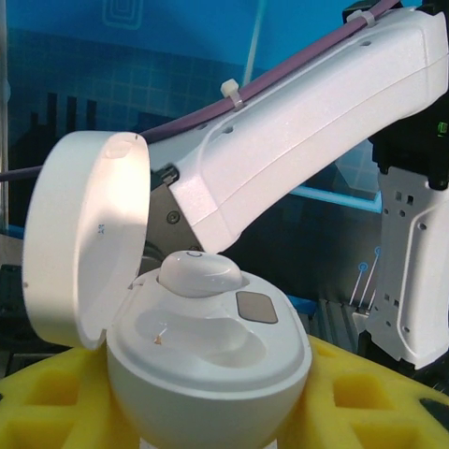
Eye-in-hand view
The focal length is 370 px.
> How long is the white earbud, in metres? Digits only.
0.019
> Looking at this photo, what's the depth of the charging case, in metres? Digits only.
0.064
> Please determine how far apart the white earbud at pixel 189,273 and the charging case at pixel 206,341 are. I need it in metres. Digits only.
0.018
